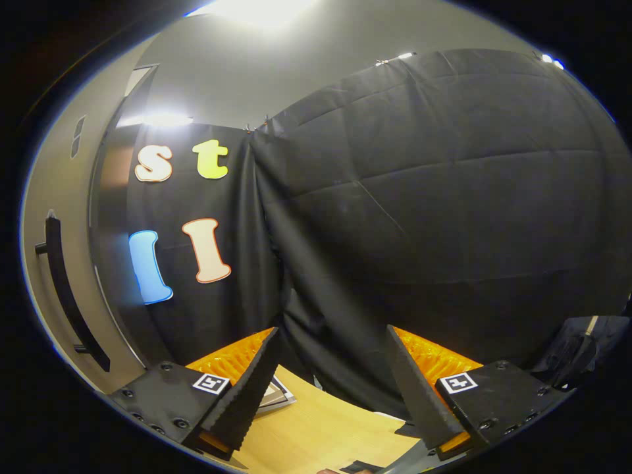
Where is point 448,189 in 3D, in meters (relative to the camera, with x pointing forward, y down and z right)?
(0.451, -0.142, 0.340)

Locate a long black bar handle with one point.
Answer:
(68,296)

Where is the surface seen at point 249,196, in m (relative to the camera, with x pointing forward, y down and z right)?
(1.016, -0.234, -0.340)

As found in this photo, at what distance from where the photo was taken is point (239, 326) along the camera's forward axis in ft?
2.73

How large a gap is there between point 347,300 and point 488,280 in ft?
1.56

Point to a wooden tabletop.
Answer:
(318,434)

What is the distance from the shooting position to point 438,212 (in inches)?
18.72

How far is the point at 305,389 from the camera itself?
52.8cm

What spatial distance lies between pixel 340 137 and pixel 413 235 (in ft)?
1.50

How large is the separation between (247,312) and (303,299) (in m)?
0.28

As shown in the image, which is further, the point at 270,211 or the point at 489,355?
the point at 270,211

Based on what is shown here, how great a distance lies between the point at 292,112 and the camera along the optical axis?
33.95 inches

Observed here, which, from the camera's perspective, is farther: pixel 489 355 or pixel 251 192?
pixel 251 192

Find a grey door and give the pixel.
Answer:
(39, 276)

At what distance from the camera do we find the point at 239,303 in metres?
0.87

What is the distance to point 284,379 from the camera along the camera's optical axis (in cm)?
58.2

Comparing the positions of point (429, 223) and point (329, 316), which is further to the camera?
point (329, 316)

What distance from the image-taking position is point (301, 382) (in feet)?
1.87

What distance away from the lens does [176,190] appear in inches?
29.81

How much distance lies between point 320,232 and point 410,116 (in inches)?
21.59

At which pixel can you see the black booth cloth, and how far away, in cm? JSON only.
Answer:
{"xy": [437, 217], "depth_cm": 47.8}
